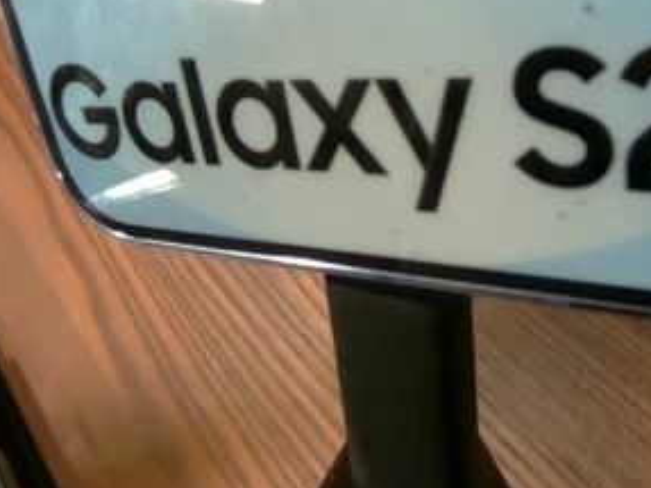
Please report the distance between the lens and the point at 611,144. roughly 4.6 centimetres
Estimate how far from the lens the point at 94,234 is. roughly 40.6 centimetres
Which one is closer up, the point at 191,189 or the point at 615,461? the point at 191,189
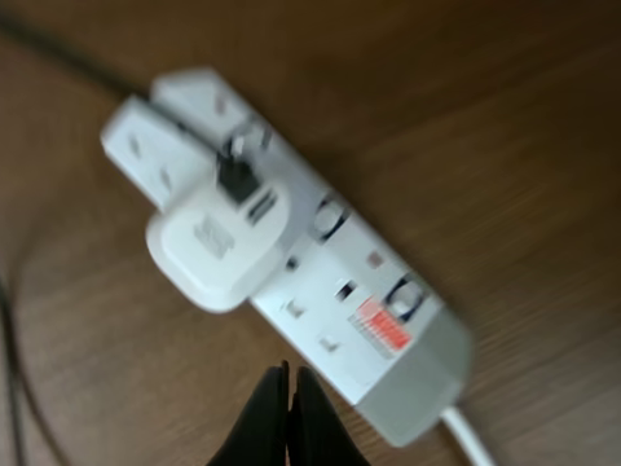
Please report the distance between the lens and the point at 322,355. roughly 19.5 centimetres
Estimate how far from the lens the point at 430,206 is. roughly 23.5 centimetres
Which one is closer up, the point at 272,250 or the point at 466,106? the point at 272,250
